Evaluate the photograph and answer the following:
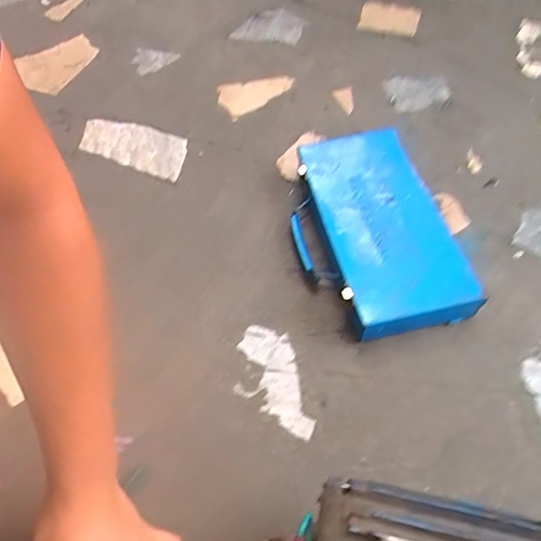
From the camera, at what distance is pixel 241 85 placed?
2.757 ft

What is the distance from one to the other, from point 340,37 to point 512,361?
0.769m

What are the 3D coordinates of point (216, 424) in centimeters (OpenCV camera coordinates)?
(-6.0, 17.3, 53.2)

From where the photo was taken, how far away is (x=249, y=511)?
48.1 centimetres

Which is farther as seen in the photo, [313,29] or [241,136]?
[313,29]

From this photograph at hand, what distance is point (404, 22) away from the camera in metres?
0.980

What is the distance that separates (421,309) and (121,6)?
0.951 meters

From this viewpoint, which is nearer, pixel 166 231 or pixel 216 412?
pixel 216 412

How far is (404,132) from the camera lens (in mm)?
725

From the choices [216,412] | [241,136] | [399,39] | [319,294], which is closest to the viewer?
[216,412]

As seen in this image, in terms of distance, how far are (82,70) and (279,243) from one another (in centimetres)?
56.7

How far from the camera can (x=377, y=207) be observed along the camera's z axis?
0.619m

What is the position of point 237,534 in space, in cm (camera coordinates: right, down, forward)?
(-3.3, 25.9, 46.6)

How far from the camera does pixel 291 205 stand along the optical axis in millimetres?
700

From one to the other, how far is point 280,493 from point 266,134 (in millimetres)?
520

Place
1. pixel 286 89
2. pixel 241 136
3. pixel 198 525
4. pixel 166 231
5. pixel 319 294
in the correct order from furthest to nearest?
pixel 286 89 → pixel 241 136 → pixel 166 231 → pixel 319 294 → pixel 198 525

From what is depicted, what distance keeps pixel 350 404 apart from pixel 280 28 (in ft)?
2.596

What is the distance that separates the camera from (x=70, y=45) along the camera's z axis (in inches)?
36.96

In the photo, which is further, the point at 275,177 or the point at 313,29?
the point at 313,29

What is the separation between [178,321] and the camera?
0.590m

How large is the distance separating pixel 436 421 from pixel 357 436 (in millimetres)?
86

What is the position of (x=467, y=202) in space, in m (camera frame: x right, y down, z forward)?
(0.287, -0.099, 0.688)

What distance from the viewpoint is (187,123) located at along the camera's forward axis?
0.827 m
